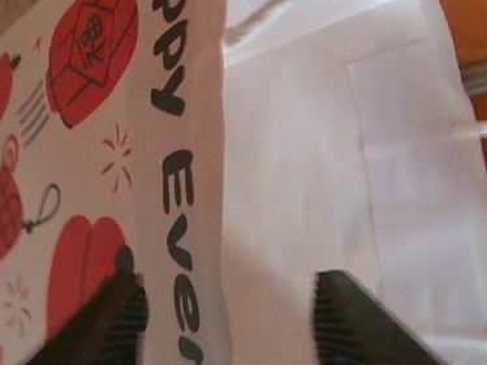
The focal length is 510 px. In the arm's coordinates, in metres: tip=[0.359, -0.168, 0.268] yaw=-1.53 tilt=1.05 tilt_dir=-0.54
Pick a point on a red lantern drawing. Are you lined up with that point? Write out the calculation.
Red lantern drawing: at (95, 35)
Spot straight below the gripper: (194, 294)
Offset right in the picture ≈ -0.002 m
Offset up in the picture ≈ 0.078 m
Picture right, in the arm's axes = (cos(yaw), sin(yaw)) = (cos(-1.53), sin(-1.53)) = (0.041, -0.999)
Picture up, in the arm's axes = (-sin(yaw), cos(yaw)) = (0.999, 0.041)
Move = offset right × picture right + offset up × picture up = -0.002 × (0.041, -0.999) + 0.078 × (0.999, 0.041) = (0.078, 0.005) m
New position = tip + move = (0.359, -0.168) + (0.078, 0.005) = (0.437, -0.163) m
Length of the move = √(0.078² + 0.005²) = 0.078 m
Lined up (within 0.02 m)? 0.078 ≥ 0.02, so no
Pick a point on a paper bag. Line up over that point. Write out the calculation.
Paper bag: at (86, 164)
Spot straight below the gripper: (194, 294)
Offset right in the picture ≈ 0.004 m
Offset up in the picture ≈ 0.039 m
Picture right, in the arm's axes = (cos(yaw), sin(yaw)) = (cos(-1.53), sin(-1.53)) = (0.041, -0.999)
Picture up, in the arm's axes = (-sin(yaw), cos(yaw)) = (0.999, 0.041)
Move = offset right × picture right + offset up × picture up = 0.004 × (0.041, -0.999) + 0.039 × (0.999, 0.041) = (0.039, -0.002) m
New position = tip + move = (0.359, -0.168) + (0.039, -0.002) = (0.398, -0.170) m
Length of the move = √(0.039² + (-0.002)²) = 0.039 m
Lined up to begin with (within 0.02 m)? 0.039 ≥ 0.02, so no
